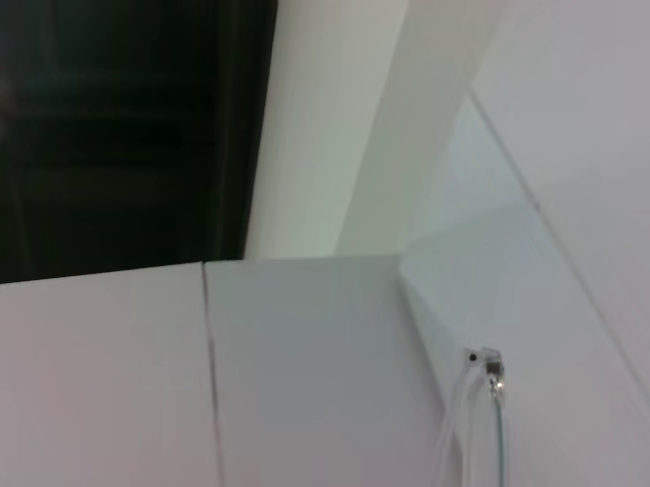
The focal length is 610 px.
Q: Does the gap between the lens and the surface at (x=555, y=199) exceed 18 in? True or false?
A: true
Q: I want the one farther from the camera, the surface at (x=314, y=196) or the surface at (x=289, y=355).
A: surface at (x=314, y=196)
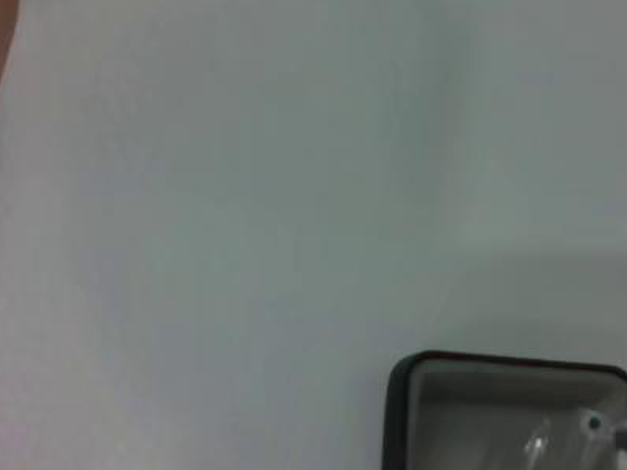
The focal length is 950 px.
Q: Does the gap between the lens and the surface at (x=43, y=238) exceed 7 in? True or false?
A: true
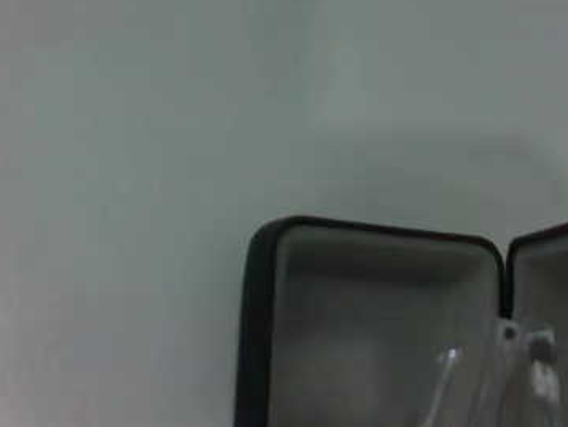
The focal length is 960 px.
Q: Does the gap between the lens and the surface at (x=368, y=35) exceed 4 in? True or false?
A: true
